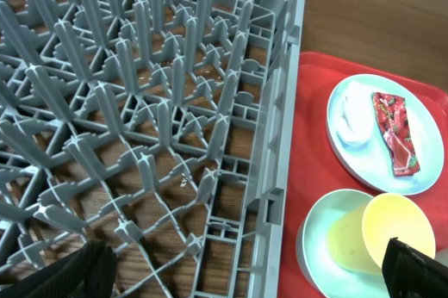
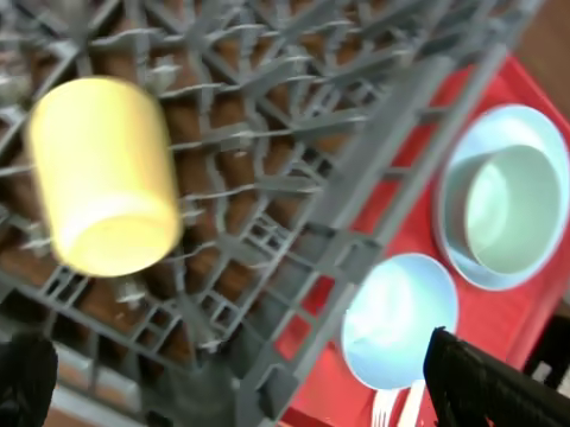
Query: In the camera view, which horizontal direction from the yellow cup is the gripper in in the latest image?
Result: right
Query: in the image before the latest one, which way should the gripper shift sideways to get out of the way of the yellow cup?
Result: left
